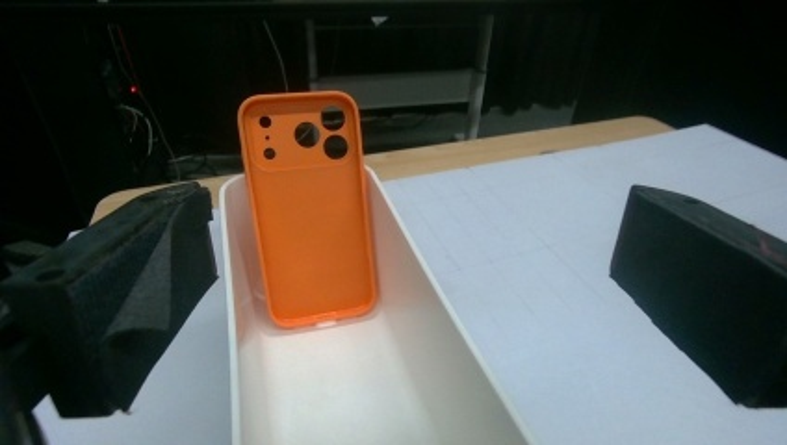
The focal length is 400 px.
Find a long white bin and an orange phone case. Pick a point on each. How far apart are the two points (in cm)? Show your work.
Long white bin: at (446, 316), depth ≈ 18.3 cm
Orange phone case: at (309, 212), depth ≈ 27.4 cm
Gap in the image plane ≈ 9.5 cm
Depth gap = 27.4 - 18.3 = 9.1 cm
Total distance = √(gap in the image plane² + depth gap²) = √(9.5² + 9.1²) = 13.2 cm
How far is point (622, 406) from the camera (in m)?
0.24
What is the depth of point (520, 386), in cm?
25.4
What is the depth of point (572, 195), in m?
0.44
